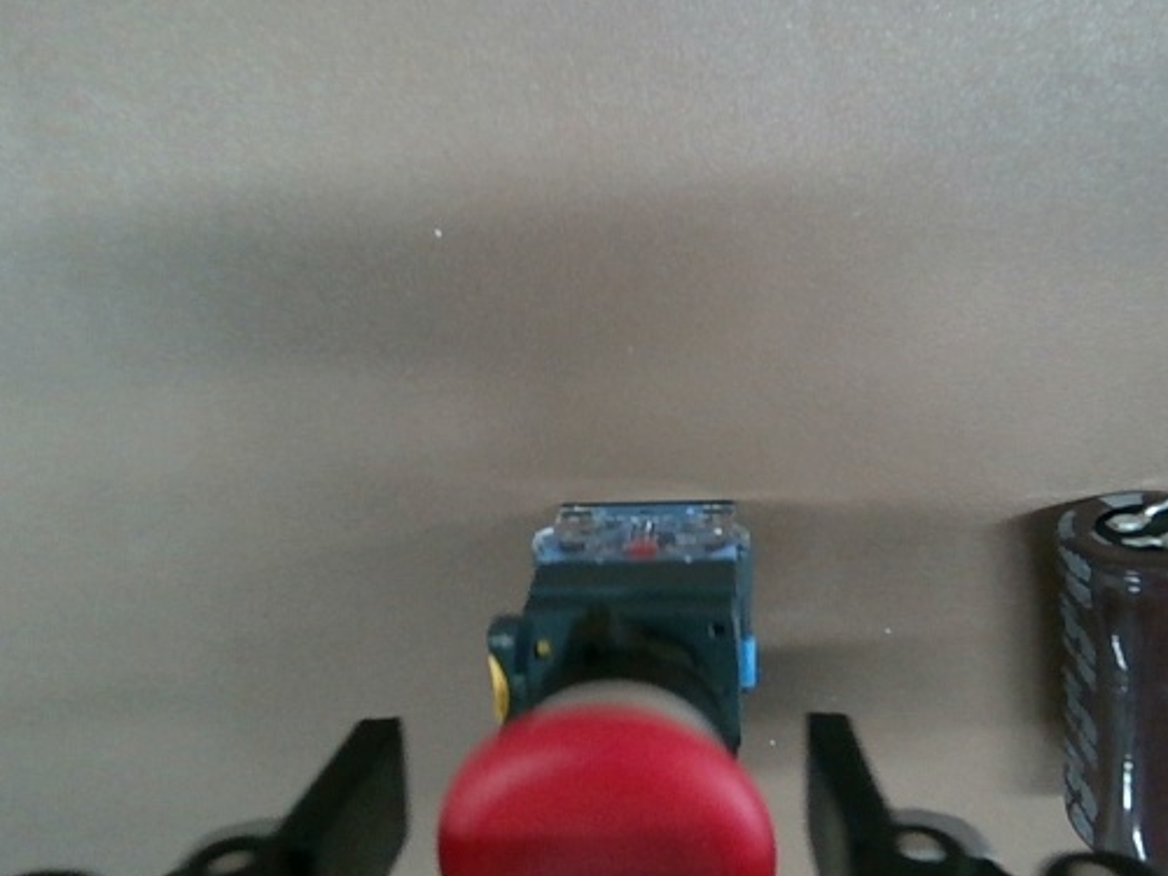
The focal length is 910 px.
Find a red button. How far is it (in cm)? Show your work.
Pixel: (606, 835)
Endpoints: (440, 833), (772, 833)
Span in pixels = 772 - 440 = 332 px
Real span ≈ 3.8 cm
Distance = focal length * real span / span in pixels = 910 * 3.8 / 332 = 10.4 cm
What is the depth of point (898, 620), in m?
0.17
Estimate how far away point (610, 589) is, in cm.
13.8
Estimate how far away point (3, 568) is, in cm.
17.8
